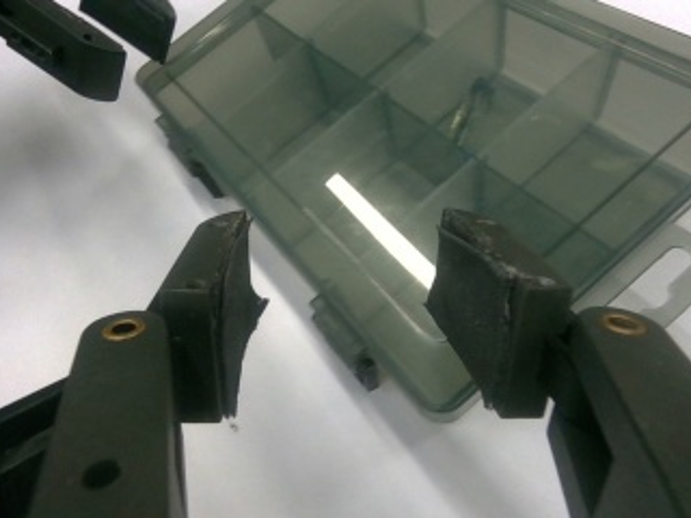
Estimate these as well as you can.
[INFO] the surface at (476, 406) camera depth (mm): 158
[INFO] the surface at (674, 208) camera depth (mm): 132
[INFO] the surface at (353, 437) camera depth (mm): 162
